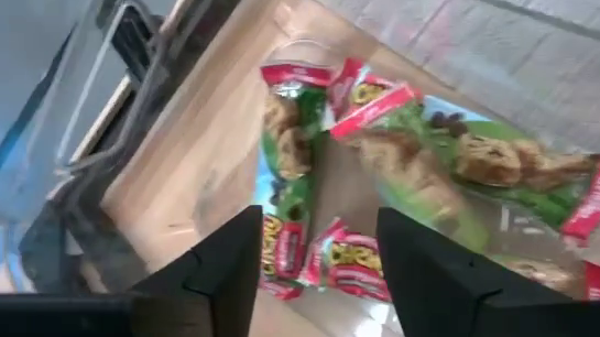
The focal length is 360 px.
> Depth to the surface at (336, 236), please. Answer in centimetres. Round it.
The distance from the camera to the surface at (336, 236) is 19 cm.
> Please tell me the depth of the green-and-red wrapped granola bars at (423, 172) as seen from the camera. Answer in centimetres. Round it.
The range from the camera to the green-and-red wrapped granola bars at (423, 172) is 18 cm.
> Can you tell me which is farther away, the surface at (262, 133) or the surface at (555, 310)?
Of the surface at (262, 133) and the surface at (555, 310), the one with the larger depth is the surface at (262, 133).
> 8.2 cm — is the surface at (350, 63) closer than that to the camera?
no
> Depth of the surface at (523, 178) from the viewer in centimetres? Round it.
The surface at (523, 178) sits 16 cm from the camera.
> How far does the green-and-red wrapped granola bars at (423, 172) sit from the surface at (350, 63) in centimetres? Round it.
The surface at (350, 63) and the green-and-red wrapped granola bars at (423, 172) sit about 7 cm from each other.
